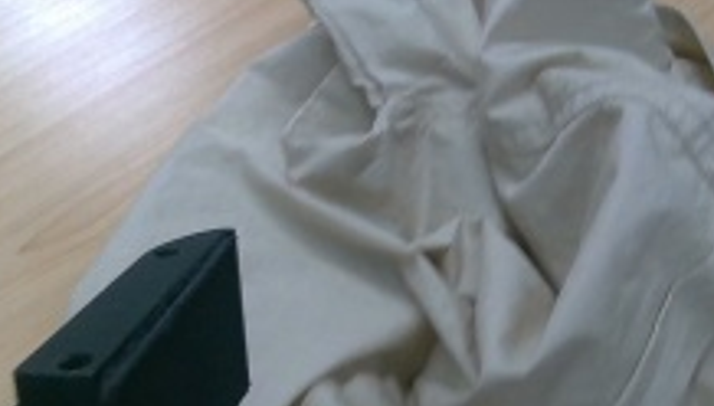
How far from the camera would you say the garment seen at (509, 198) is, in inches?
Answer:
8.0 inches
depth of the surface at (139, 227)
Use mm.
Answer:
226 millimetres
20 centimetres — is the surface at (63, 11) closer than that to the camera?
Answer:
no
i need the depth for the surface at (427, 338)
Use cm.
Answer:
19.5 centimetres
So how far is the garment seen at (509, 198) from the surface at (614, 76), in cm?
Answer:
4.5 centimetres
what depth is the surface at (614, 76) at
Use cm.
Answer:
18.2 centimetres
